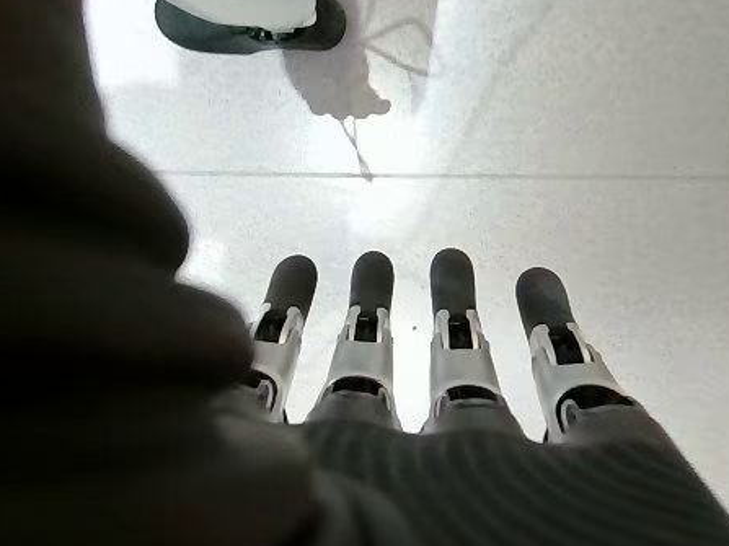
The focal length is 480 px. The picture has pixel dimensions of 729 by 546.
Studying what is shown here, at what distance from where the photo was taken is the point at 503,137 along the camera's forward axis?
35.7cm

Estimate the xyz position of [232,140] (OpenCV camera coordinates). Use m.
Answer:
(-0.106, -0.107, 0.394)

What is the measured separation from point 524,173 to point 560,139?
34 mm

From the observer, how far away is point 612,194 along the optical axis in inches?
14.38

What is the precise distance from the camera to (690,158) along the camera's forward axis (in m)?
0.345

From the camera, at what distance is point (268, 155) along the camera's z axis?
0.395m

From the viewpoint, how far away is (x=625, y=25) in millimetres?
309

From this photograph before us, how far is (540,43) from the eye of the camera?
0.322m

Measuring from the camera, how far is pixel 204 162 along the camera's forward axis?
1.332 feet

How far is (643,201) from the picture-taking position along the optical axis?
36.4cm

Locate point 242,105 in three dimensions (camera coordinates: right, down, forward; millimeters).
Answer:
(-94, -130, 378)

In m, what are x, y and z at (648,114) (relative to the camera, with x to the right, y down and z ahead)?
(0.197, -0.110, 0.334)

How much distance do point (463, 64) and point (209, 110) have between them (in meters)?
0.197

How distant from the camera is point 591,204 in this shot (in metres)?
0.372

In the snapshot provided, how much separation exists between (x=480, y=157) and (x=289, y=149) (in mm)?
150
